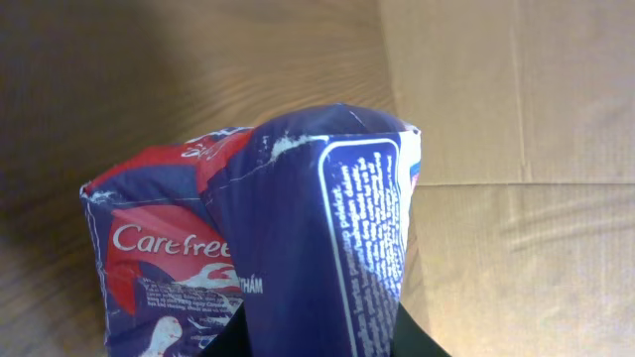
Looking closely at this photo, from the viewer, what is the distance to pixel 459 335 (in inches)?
22.50

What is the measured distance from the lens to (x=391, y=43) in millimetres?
487

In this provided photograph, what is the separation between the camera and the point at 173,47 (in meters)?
0.202

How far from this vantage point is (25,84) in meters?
0.141

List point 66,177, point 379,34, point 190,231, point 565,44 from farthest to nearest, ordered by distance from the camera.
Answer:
1. point 379,34
2. point 565,44
3. point 66,177
4. point 190,231

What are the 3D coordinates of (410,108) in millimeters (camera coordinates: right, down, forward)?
(147, -106, 495)

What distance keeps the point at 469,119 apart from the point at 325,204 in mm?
457

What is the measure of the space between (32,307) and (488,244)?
52.9 cm

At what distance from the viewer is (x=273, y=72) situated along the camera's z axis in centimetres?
28.0

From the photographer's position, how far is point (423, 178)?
0.518 metres

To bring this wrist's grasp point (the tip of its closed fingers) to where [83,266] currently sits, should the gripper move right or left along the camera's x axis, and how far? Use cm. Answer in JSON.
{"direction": "left", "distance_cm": 11.1}

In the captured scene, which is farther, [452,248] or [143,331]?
[452,248]

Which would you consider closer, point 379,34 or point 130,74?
point 130,74

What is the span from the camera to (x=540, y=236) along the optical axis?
45.4cm

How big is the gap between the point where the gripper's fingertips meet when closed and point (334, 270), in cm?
4.3

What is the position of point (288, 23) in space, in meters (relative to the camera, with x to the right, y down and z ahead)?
(-0.025, -0.146, 0.303)

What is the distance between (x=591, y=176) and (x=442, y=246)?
8.85 inches

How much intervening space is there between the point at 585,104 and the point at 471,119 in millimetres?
128

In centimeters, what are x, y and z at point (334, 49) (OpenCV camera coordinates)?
(2.3, -14.8, 37.2)

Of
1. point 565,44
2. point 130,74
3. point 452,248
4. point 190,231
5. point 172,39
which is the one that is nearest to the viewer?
point 190,231

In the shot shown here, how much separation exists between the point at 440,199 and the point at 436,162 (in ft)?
0.207

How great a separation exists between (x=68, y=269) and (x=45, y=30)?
0.366ft

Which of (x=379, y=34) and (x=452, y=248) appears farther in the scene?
(x=452, y=248)

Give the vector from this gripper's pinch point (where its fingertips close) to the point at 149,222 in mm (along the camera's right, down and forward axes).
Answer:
(-57, -19, 15)

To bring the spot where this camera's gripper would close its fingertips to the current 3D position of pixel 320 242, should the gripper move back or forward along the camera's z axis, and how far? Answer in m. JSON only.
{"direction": "back", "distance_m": 0.039}

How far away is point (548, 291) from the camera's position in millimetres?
473

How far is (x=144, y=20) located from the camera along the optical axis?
0.187 m
